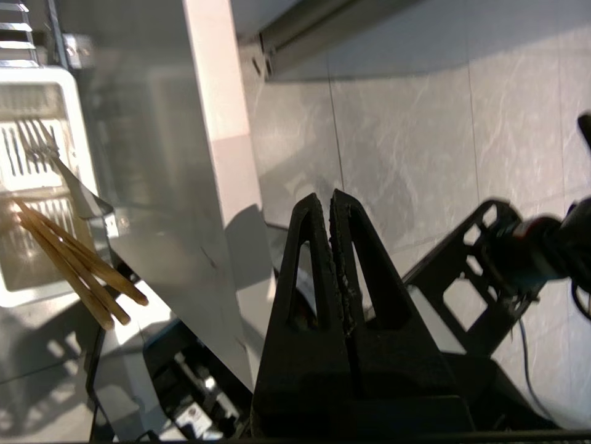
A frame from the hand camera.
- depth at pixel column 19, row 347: 752 mm
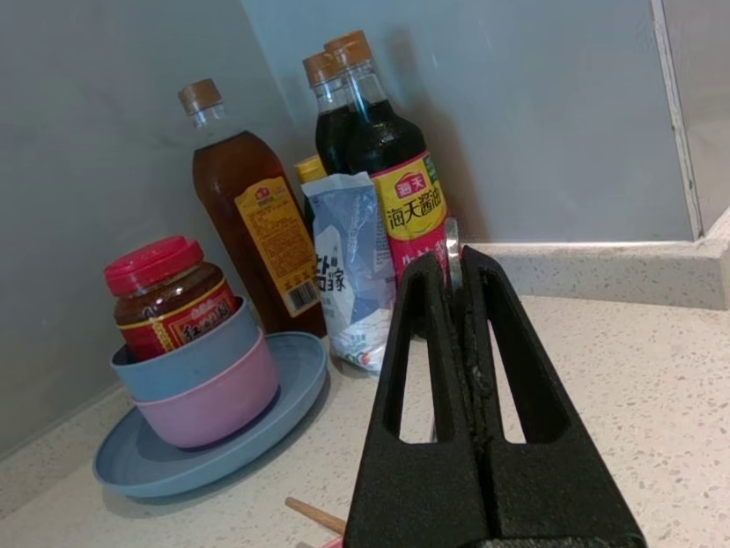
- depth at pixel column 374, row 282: 466 mm
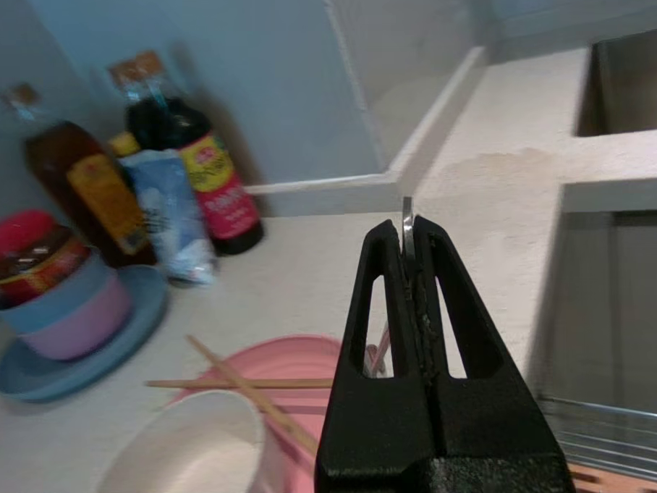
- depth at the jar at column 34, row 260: 498 mm
